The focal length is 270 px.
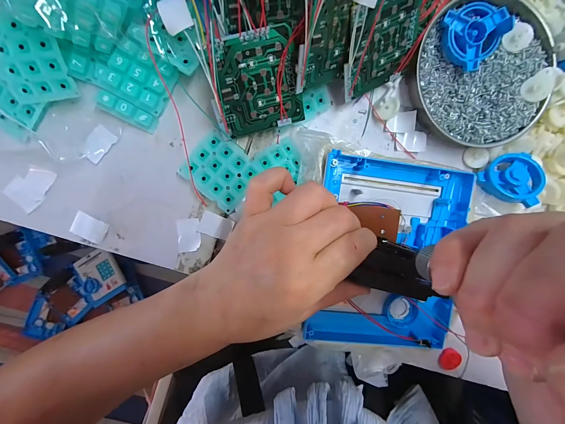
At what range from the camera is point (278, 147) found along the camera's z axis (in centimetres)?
24.8

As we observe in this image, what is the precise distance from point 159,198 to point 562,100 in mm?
392

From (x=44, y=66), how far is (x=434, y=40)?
333mm

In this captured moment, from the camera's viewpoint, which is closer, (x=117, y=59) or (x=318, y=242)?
(x=318, y=242)

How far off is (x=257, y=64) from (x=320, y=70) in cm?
5.0

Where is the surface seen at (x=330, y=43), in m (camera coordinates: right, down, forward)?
(0.036, -0.127, 0.202)

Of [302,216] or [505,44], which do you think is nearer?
[302,216]

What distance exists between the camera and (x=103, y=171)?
0.236 meters

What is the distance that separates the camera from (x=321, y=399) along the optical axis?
0.713 ft

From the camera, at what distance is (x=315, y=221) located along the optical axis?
16.5 centimetres

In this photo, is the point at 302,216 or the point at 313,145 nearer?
the point at 302,216

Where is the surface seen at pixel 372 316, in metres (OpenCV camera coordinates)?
(0.081, 0.095, 0.242)

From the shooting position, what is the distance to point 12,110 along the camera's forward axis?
0.220m

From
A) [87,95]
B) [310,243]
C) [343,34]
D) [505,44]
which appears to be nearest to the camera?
[310,243]

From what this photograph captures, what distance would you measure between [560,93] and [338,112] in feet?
0.696

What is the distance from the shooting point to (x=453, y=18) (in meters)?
0.244

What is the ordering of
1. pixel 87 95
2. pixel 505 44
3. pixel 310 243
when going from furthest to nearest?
pixel 505 44 → pixel 87 95 → pixel 310 243

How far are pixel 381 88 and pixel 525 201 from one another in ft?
0.577

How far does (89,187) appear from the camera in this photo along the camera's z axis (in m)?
0.236

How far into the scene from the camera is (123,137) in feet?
0.770

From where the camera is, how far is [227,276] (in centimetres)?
17.8

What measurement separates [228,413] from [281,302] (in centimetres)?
24.2

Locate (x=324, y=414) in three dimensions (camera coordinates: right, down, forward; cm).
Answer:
(3.2, 15.5, 20.5)
